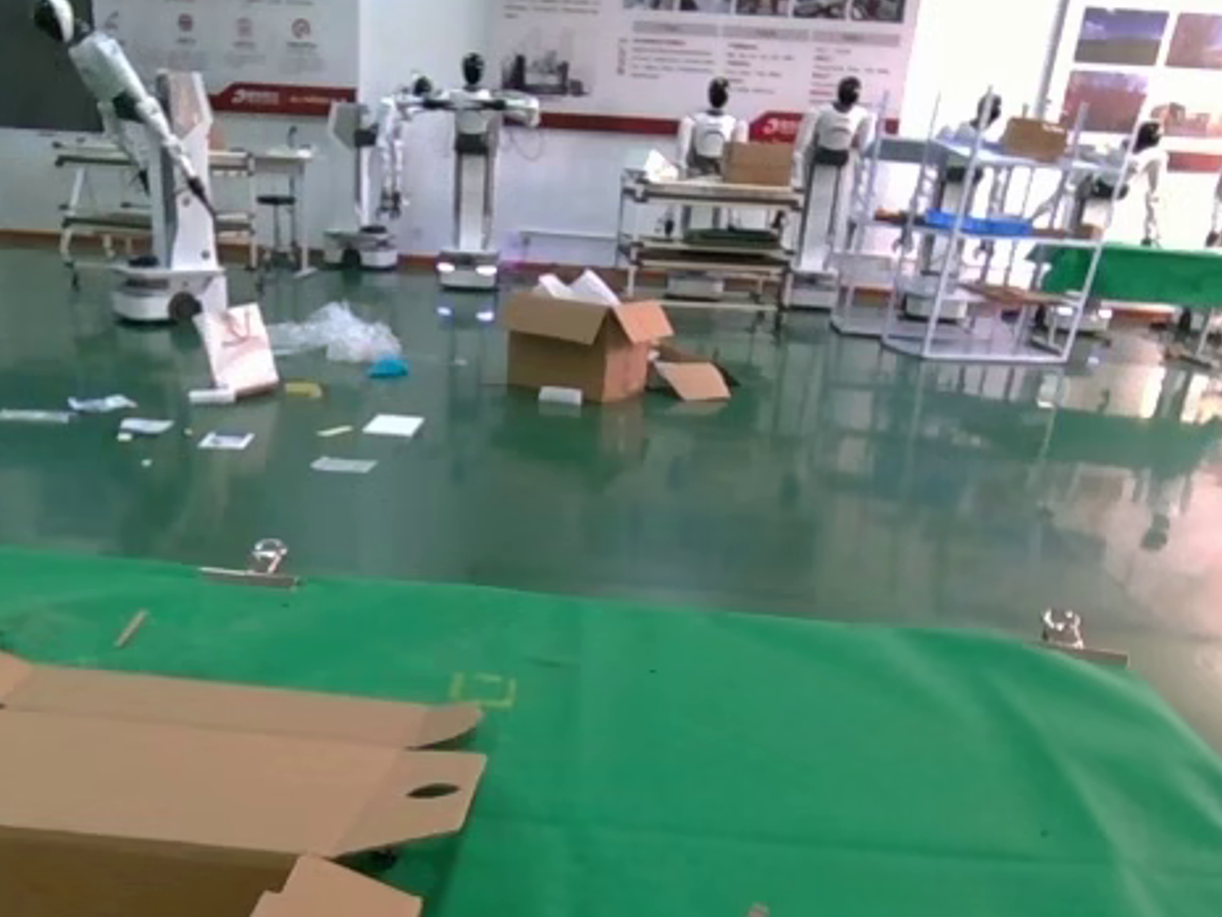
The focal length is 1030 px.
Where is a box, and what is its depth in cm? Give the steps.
Pixel: (755, 164)
Endpoints: (724, 164), (792, 164)
Size in pixels = 792 − 724 = 68 px
Real size ≈ 35.6 cm
Depth = focal length × real size ÷ size in pixels = 1030 × 35.6 ÷ 68 = 539.2 cm
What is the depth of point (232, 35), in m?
5.755
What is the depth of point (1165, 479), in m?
3.647
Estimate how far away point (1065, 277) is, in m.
4.966
